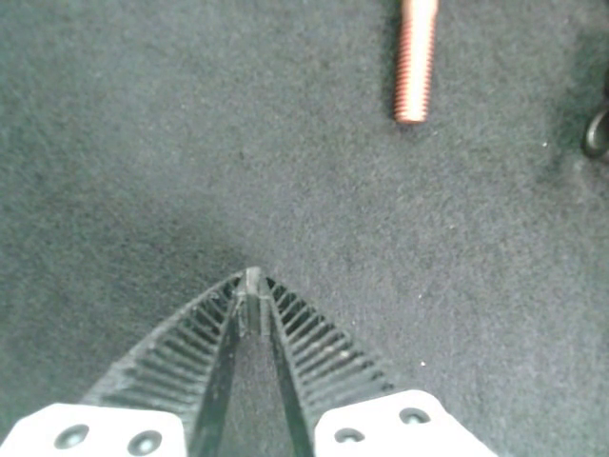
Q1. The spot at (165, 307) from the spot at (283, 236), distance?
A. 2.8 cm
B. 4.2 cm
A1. B

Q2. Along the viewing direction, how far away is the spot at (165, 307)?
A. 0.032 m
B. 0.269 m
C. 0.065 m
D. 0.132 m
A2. D

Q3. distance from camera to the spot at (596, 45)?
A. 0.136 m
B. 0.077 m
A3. A

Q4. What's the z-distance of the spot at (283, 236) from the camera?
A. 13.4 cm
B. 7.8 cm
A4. A

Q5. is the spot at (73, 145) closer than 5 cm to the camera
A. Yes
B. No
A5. B

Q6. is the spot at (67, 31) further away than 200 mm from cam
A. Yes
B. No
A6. B

